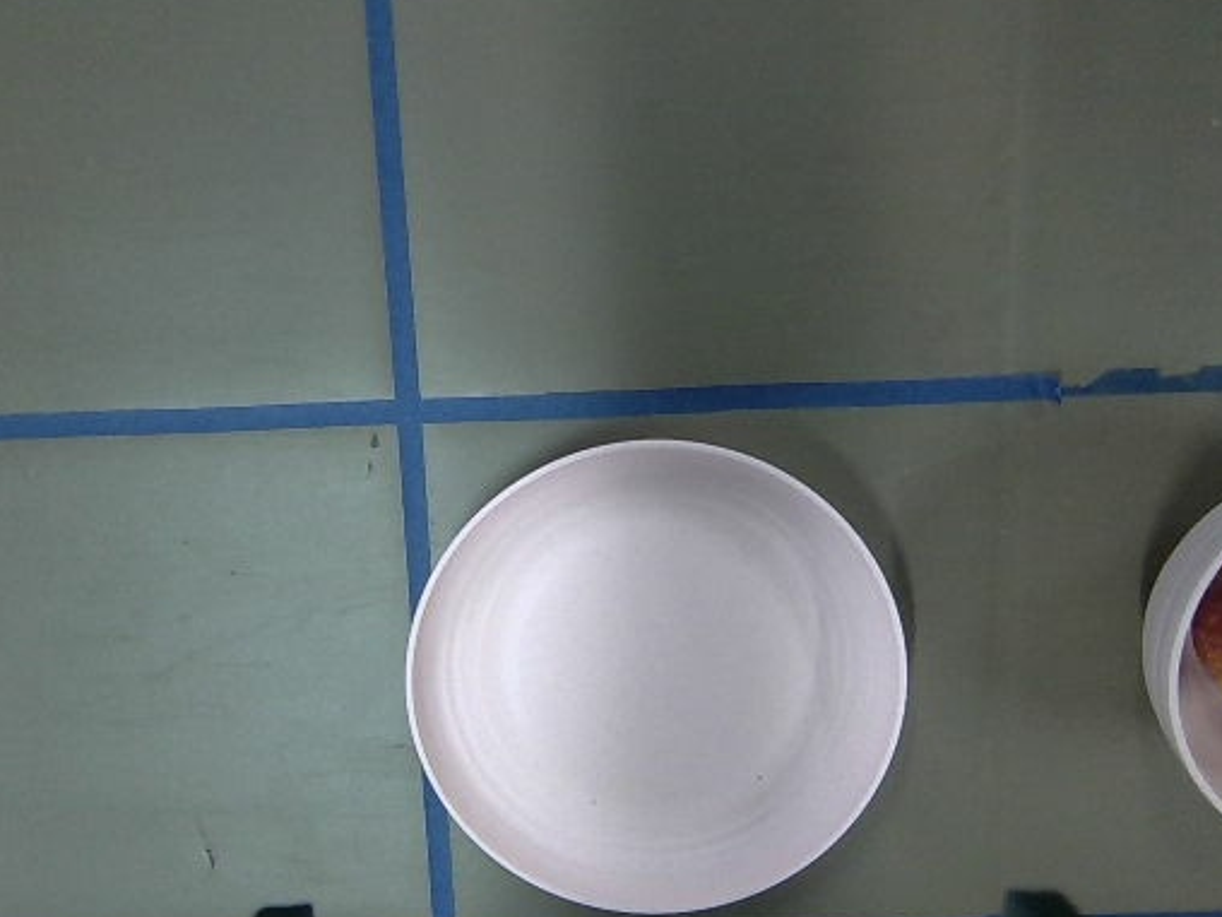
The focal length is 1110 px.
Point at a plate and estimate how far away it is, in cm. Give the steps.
Pixel: (657, 643)
Opposite edges: (407, 677), (905, 677)
Span in the image = 905 - 407 = 498 px
Physical span: about 19.8 cm
Distance from the camera = focal length * physical span / span in the image = 1110 * 19.8 / 498 = 44.1 cm
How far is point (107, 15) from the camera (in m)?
0.418
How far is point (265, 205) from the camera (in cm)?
43.2
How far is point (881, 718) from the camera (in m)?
0.448
